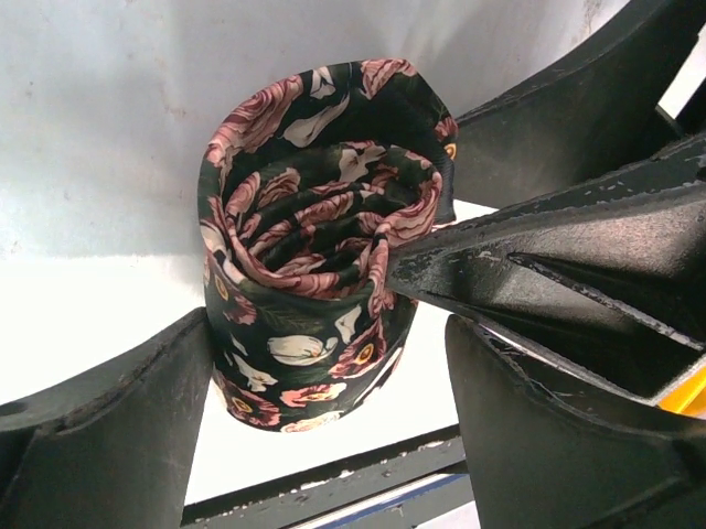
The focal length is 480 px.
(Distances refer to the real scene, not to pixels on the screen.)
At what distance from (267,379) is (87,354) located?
80 millimetres

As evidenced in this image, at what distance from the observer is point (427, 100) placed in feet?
0.48

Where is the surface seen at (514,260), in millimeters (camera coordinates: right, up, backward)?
(41, 1, -121)

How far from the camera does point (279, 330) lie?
115mm

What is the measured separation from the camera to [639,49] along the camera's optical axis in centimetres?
14.6

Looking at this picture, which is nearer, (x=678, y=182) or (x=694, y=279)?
(x=678, y=182)

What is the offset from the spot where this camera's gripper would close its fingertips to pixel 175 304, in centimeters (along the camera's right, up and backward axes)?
(-5.8, 0.3, -2.2)

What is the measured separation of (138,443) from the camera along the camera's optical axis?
8.8 cm

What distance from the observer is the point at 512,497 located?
9.6cm

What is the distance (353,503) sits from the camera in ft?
1.12

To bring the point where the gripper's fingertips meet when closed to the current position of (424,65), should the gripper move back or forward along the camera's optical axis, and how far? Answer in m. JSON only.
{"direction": "forward", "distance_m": 0.019}

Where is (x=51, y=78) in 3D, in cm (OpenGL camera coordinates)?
(-7.5, 4.6, -11.5)

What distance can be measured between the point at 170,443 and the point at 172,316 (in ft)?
0.25

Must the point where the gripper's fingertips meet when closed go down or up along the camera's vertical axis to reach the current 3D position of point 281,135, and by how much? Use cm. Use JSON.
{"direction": "up", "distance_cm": 5.7}

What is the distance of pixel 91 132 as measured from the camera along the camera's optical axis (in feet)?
0.41

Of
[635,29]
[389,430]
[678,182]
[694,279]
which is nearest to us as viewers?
[678,182]

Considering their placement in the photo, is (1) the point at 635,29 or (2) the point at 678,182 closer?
(2) the point at 678,182

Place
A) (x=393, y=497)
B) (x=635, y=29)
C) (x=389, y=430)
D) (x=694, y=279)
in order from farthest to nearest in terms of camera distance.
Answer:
(x=393, y=497), (x=389, y=430), (x=635, y=29), (x=694, y=279)

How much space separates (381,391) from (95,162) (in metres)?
0.20

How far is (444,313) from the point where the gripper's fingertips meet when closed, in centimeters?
12.7

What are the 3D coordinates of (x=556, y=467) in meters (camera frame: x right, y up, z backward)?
(0.033, -0.033, -0.077)

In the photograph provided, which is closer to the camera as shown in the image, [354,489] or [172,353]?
[172,353]

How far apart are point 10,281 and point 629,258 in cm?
17.0

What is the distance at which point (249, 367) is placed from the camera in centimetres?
12.5

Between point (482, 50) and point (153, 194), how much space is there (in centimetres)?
12.8

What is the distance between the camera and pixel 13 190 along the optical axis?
12.4cm

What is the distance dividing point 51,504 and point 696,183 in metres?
0.12
